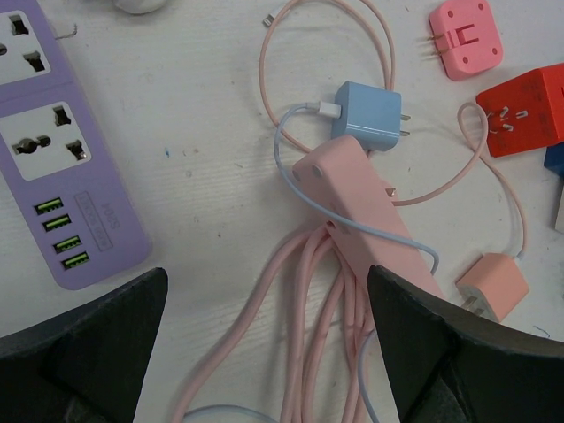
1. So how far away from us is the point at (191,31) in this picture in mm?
233
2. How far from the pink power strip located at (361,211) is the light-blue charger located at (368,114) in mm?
87
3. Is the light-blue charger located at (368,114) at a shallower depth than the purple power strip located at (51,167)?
No
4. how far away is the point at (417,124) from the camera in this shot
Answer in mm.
286
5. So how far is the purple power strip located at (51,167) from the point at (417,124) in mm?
260
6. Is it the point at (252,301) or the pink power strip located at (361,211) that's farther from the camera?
point at (252,301)
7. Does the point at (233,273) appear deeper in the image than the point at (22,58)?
Yes
